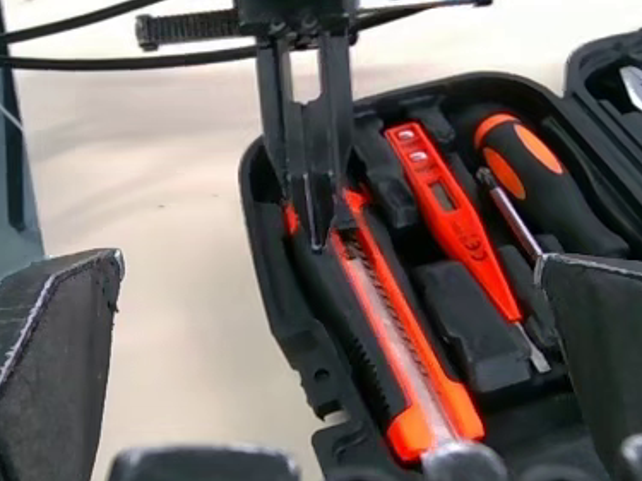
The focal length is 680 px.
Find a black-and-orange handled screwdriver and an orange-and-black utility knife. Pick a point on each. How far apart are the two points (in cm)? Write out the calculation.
Black-and-orange handled screwdriver: pixel (524, 165), depth ≈ 26.1 cm
Orange-and-black utility knife: pixel (425, 409), depth ≈ 20.3 cm
Gap in the image plane ≈ 9.5 cm
Depth gap = 26.1 - 20.3 = 5.8 cm
Total distance = √(gap in the image plane² + depth gap²) = √(9.5² + 5.8²) = 11.1 cm
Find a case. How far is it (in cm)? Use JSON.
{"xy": [608, 144], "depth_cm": 26.3}
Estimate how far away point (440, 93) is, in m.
0.293
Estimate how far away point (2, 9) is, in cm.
43.3
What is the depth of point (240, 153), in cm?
32.1
